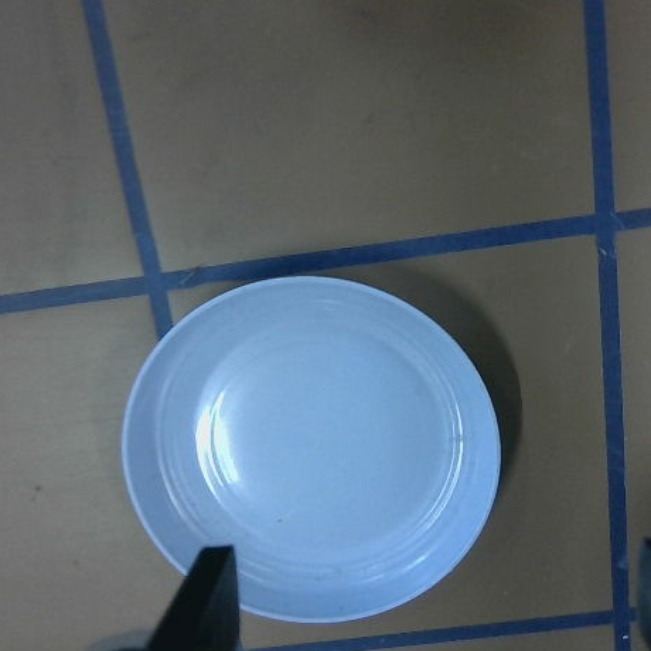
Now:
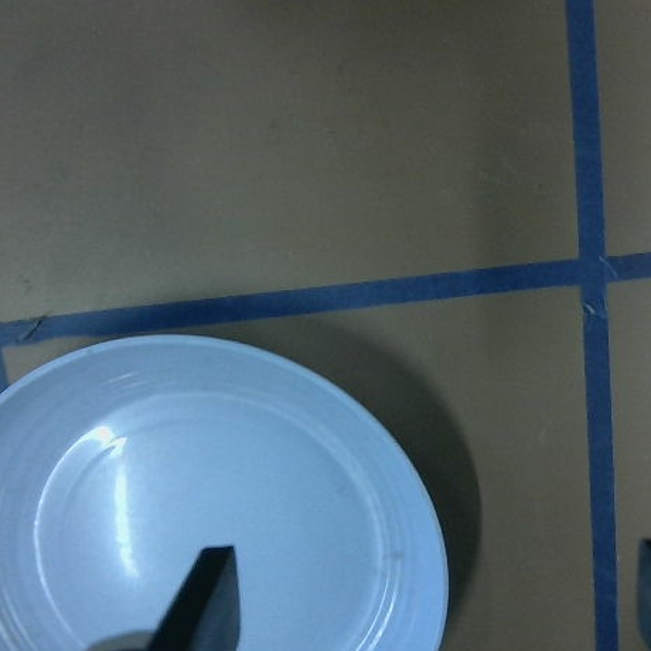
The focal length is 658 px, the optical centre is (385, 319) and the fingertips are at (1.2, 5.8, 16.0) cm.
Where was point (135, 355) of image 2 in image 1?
[269, 293]
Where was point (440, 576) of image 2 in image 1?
[494, 451]
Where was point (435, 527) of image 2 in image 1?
[491, 414]
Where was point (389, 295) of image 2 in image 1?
[453, 245]
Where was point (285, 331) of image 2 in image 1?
[377, 273]
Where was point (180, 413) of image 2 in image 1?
[301, 336]
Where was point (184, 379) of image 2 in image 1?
[304, 310]
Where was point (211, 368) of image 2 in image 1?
[324, 301]
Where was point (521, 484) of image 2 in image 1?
[552, 384]
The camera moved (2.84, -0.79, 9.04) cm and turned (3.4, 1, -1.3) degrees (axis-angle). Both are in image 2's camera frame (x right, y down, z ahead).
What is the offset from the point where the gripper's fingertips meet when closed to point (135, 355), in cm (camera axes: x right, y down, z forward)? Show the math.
Match in image 1: (269, 293)
Lens distortion: small
Without the rotation = (269, 293) rotated by (-3.4, -1, 1.3) degrees = (257, 329)
Disparity in x = 257 - 135 = 122 px
Pixels from centre = 257 - 385 = -128 px
Depth = (focal length × move right - pixels from centre × move ahead) / disparity = (658 × 2.84 - (-128) × 9.04) / 122 = (1868.72 - (-1157.12)) / 122 = 3025.84 / 122 = 24.8 cm
Right of the camera = (x - centre x) × depth / focal length = (135 - 385) × 24.8 / 658 = -9.4 cm
Down from the camera = (y - centre y) × depth / focal length = (355 - 319) × 24.8 / 658 = 1.4 cm
From the fingertips = (right, down, depth) - fingertips = (-9.4, 1.4, 24.8) - (1.2, 5.8, 16.0) = (-10.6, -4.4, 8.8) cm
Would closing now pinch that exact spot? no
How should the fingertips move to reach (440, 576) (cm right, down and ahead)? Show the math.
Match in image 1: (494, 451)
Lens distortion: small
Without the rotation = (494, 451) rotated by (-3.4, -1, 1.3) degrees = (480, 494)
Disparity in y = 494 - 576 = -82 px
Pixels from centre = 494 - 319 = 175 px
Depth = (focal length × move down - pixels from centre × move ahead) / disparity = (658 × (-0.79) - 175 × 9.04) / (-82) = (-519.82 - 1582) / (-82) = -2101.82 / (-82) = 25.6 cm
Right of the camera = (x - centre x) × depth / focal length = (440 - 385) × 25.6 / 658 = 2.1 cm
Down from the camera = (y - centre y) × depth / focal length = (576 - 319) × 25.6 / 658 = 10.0 cm
From the fingertips = (right, down, depth) - fingertips = (2.1, 10.0, 25.6) - (1.2, 5.8, 16.0) = (0.9, 4.2, 9.6) cm
Would closing now pinch that exact spot? no
